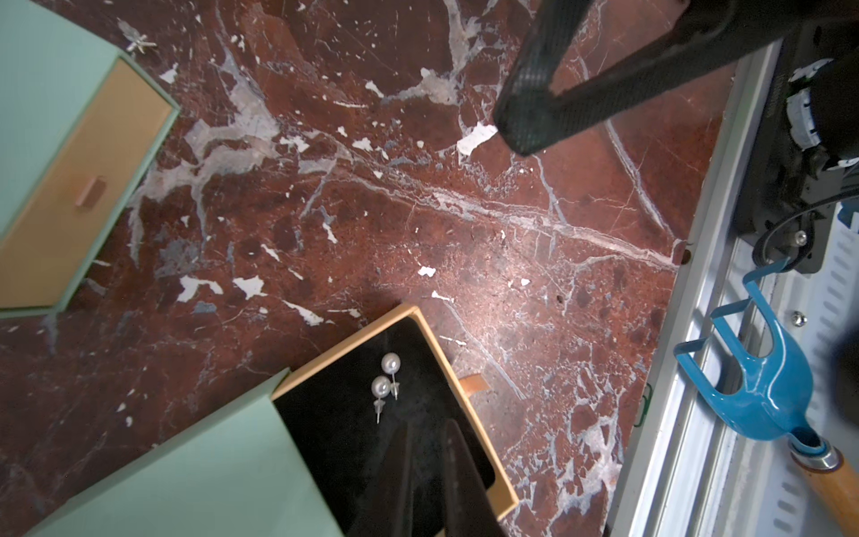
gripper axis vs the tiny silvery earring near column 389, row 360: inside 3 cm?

yes

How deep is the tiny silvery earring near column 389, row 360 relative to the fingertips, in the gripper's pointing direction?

It's 3.1 cm.

